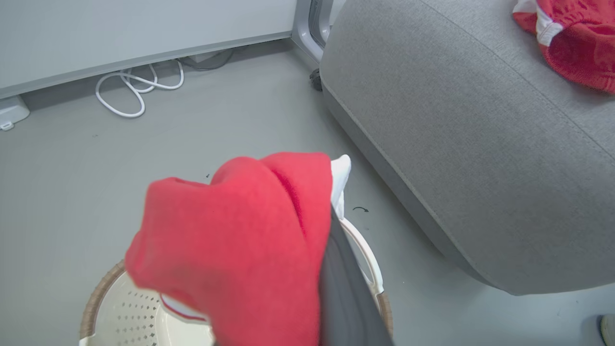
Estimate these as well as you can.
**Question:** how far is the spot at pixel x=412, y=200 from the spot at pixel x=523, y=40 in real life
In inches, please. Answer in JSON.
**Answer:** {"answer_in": 10.6}

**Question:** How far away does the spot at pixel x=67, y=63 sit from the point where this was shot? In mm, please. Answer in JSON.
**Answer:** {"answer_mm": 428}

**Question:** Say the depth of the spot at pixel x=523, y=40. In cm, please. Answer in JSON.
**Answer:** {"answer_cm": 26.6}

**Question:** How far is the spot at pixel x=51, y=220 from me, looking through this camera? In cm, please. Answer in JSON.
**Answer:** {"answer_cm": 37.3}

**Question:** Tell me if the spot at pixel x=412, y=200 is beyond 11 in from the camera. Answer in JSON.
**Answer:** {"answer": true}

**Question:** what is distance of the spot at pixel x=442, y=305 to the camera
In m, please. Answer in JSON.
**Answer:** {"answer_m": 0.426}

